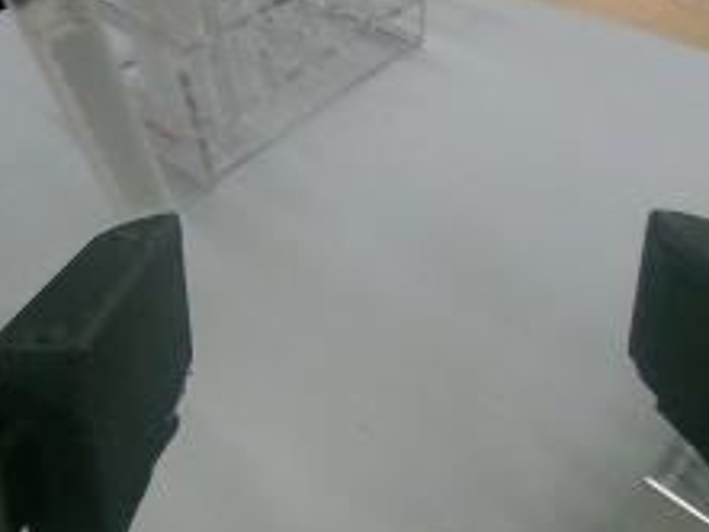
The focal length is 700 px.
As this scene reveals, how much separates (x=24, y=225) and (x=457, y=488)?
21.9 centimetres

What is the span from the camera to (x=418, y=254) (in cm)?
28.4

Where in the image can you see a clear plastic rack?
(277, 17)

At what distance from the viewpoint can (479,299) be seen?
26.7 cm

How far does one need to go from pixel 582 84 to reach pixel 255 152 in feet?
0.557

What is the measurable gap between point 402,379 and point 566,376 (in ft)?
0.186

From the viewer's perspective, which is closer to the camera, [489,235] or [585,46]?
[489,235]

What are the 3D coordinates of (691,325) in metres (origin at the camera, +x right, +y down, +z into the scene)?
(0.043, 0.008, 0.088)

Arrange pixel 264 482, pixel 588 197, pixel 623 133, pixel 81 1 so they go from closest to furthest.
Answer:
pixel 81 1
pixel 264 482
pixel 588 197
pixel 623 133

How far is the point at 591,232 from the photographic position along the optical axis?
0.938ft

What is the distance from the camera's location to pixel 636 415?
0.230 m

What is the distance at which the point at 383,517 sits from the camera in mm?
213

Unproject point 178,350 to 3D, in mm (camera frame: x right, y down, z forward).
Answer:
(-24, 12, 96)

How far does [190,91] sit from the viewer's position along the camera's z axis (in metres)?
0.285

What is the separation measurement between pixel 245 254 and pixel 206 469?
0.310 ft

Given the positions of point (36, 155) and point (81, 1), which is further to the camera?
point (36, 155)

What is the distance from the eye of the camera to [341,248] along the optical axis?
289 mm

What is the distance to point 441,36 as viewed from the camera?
1.289ft
